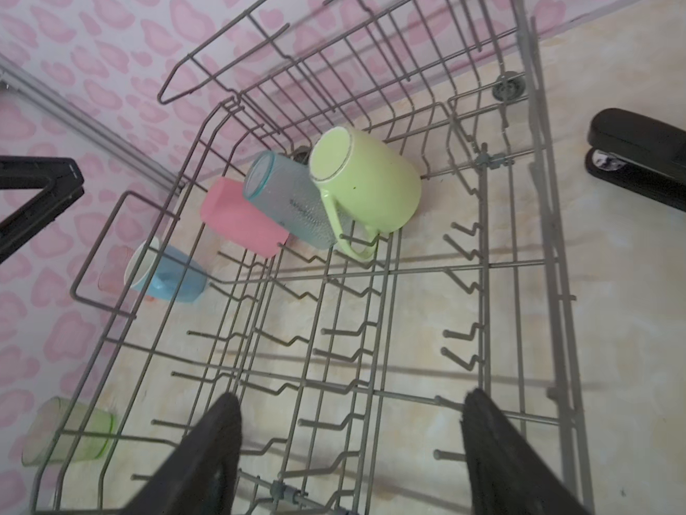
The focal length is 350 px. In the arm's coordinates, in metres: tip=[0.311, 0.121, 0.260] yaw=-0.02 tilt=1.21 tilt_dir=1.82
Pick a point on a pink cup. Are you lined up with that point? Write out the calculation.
Pink cup: pixel (230, 215)
Spot straight below the gripper: (533, 467)
Gap right in the image ≈ -0.259 m
Gap up in the image ≈ 0.252 m
Image right, in the arm's axes = (cos(yaw), sin(yaw)) = (cos(-0.02), sin(-0.02)) = (1.000, -0.020)
Image up, in the arm's axes = (-sin(yaw), cos(yaw)) = (0.020, 1.000)
Move = gap right × image right + gap up × image up = -0.259 × (1.000, -0.020) + 0.252 × (0.020, 1.000) = (-0.254, 0.257) m
Target = tip + move = (0.311, 0.121) + (-0.254, 0.257) = (0.057, 0.378) m
Length of the move = √((-0.254)² + 0.257²) = 0.361 m
Lined up (within 0.02 m)? 0.361 ≥ 0.02, so no
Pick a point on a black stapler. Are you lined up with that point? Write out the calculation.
Black stapler: pixel (647, 156)
Spot straight below the gripper: (533, 467)
Gap right in the image ≈ 0.149 m
Gap up in the image ≈ 0.182 m
Image right, in the arm's axes = (cos(yaw), sin(yaw)) = (cos(-0.02), sin(-0.02)) = (1.000, -0.020)
Image up, in the arm's axes = (-sin(yaw), cos(yaw)) = (0.020, 1.000)
Move = gap right × image right + gap up × image up = 0.149 × (1.000, -0.020) + 0.182 × (0.020, 1.000) = (0.153, 0.179) m
Target = tip + move = (0.311, 0.121) + (0.153, 0.179) = (0.464, 0.300) m
Length of the move = √(0.153² + 0.179²) = 0.235 m
Lined up (within 0.02 m)? 0.235 ≥ 0.02, so no
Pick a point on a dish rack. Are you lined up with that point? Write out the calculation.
Dish rack: pixel (345, 400)
Spot straight below the gripper: (533, 467)
Gap right in the image ≈ -0.166 m
Gap up in the image ≈ 0.062 m
Image right, in the arm's axes = (cos(yaw), sin(yaw)) = (cos(-0.02), sin(-0.02)) = (1.000, -0.020)
Image up, in the arm's axes = (-sin(yaw), cos(yaw)) = (0.020, 1.000)
Move = gap right × image right + gap up × image up = -0.166 × (1.000, -0.020) + 0.062 × (0.020, 1.000) = (-0.165, 0.065) m
Target = tip + move = (0.311, 0.121) + (-0.165, 0.065) = (0.146, 0.186) m
Length of the move = √((-0.165)² + 0.065²) = 0.177 m
Lined up (within 0.02 m)? 0.177 ≥ 0.02, so no
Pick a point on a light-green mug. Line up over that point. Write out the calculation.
Light-green mug: pixel (365, 178)
Spot straight below the gripper: (533, 467)
Gap right in the image ≈ -0.059 m
Gap up in the image ≈ 0.206 m
Image right, in the arm's axes = (cos(yaw), sin(yaw)) = (cos(-0.02), sin(-0.02)) = (1.000, -0.020)
Image up, in the arm's axes = (-sin(yaw), cos(yaw)) = (0.020, 1.000)
Move = gap right × image right + gap up × image up = -0.059 × (1.000, -0.020) + 0.206 × (0.020, 1.000) = (-0.055, 0.207) m
Target = tip + move = (0.311, 0.121) + (-0.055, 0.207) = (0.256, 0.328) m
Length of the move = √((-0.055)² + 0.207²) = 0.214 m
Lined up before the move (within 0.02 m)? 0.214 ≥ 0.02, so no
